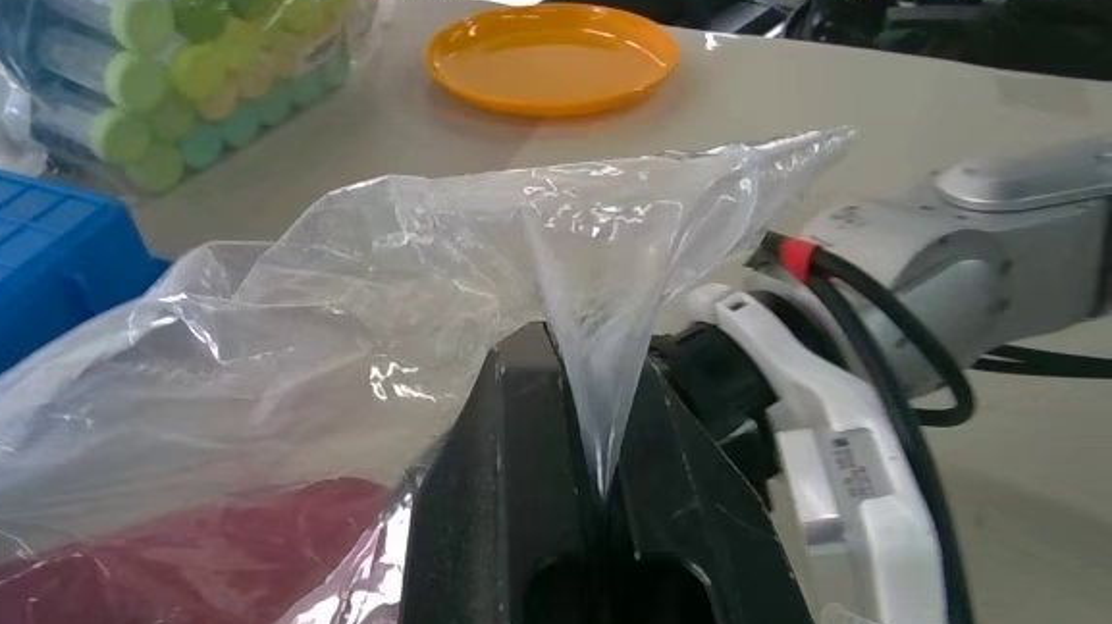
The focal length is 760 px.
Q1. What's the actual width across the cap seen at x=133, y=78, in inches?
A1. It's about 1.4 in across.

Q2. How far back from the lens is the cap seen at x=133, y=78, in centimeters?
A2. Somewhere near 44.0 cm.

